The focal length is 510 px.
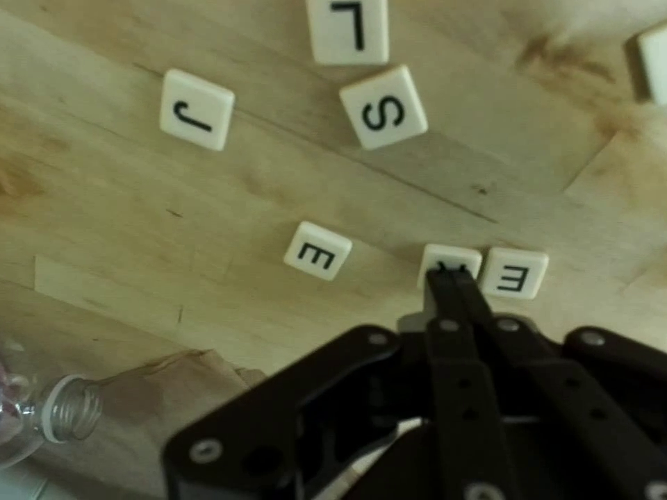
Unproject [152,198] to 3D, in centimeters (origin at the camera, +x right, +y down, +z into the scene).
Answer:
(-6.1, -1.7, 17.4)

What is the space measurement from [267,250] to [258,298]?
1.05 inches

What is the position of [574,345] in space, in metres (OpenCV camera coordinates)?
(0.056, 0.022, 0.116)

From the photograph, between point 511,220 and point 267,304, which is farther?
point 267,304

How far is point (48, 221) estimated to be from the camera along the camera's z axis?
18.9 centimetres

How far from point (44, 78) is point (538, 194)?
0.147 metres

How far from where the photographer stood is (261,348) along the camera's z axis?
21.9 cm

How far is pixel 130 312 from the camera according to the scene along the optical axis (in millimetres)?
217

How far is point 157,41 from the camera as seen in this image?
0.451ft

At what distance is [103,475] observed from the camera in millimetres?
314

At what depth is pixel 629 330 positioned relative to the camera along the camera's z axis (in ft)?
0.583

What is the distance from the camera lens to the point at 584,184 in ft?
0.472

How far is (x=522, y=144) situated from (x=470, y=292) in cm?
4.4

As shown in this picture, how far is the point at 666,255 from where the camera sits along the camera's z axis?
15.5 centimetres

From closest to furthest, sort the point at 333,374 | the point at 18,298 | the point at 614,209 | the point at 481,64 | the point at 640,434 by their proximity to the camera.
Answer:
the point at 640,434 → the point at 333,374 → the point at 481,64 → the point at 614,209 → the point at 18,298

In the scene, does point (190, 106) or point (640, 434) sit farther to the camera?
point (190, 106)

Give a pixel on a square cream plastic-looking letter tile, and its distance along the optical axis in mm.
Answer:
(450, 255), 167 mm

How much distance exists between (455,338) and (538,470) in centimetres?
4.1
